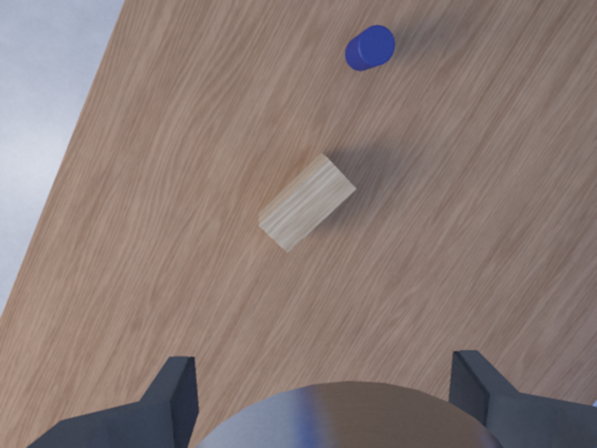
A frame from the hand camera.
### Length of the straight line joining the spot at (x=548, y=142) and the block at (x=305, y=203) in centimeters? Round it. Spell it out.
Thirty-one centimetres

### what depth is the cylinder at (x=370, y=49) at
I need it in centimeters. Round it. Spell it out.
Thirty-seven centimetres

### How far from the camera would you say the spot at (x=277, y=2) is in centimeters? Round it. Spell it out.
Forty-one centimetres

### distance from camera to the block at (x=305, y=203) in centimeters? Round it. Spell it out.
Forty-two centimetres

